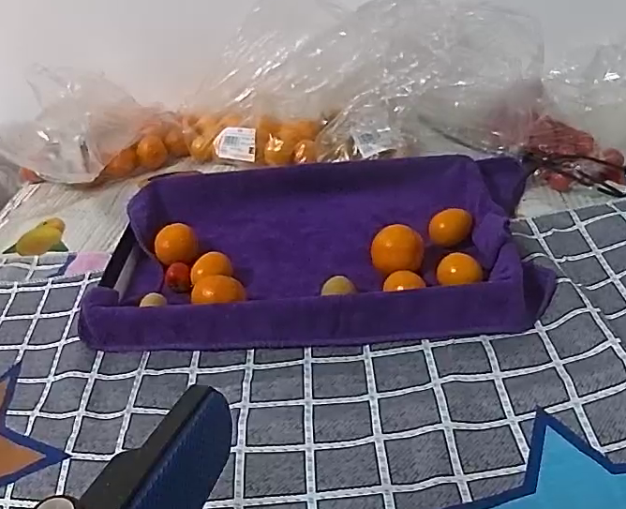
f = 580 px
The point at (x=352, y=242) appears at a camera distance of 51 cm.
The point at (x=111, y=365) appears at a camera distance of 42 cm.
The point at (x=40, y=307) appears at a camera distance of 49 cm.
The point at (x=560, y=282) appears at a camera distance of 41 cm.
